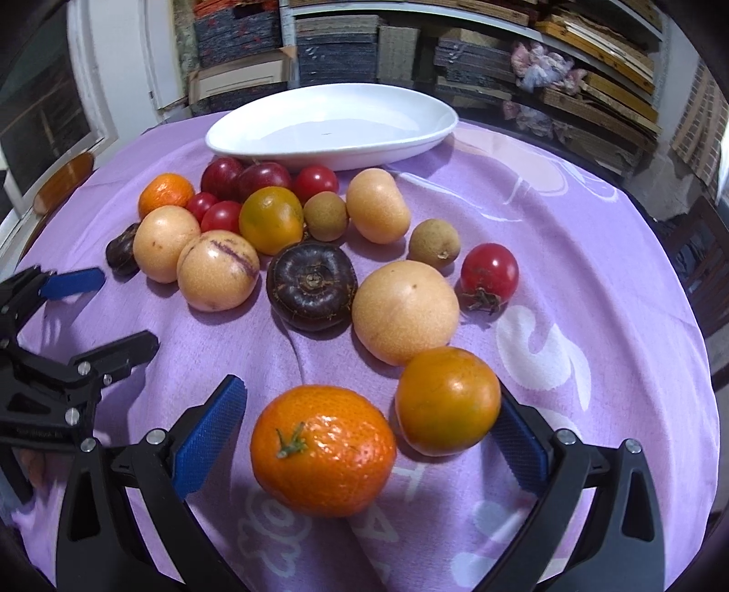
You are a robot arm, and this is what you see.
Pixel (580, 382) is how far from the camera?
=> 11.2 cm
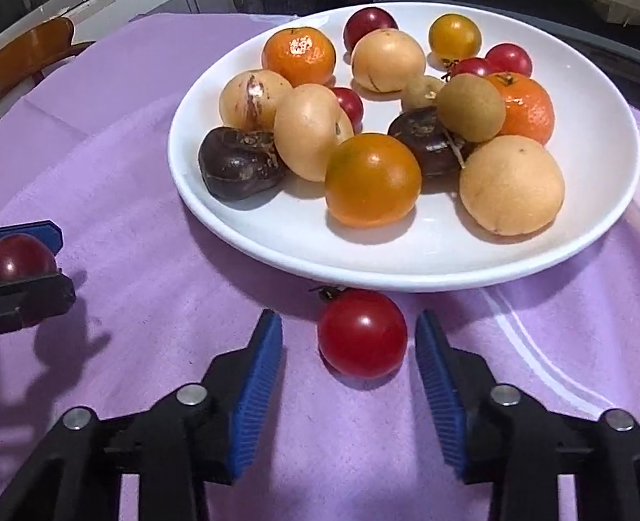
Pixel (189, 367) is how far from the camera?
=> 15.2 cm
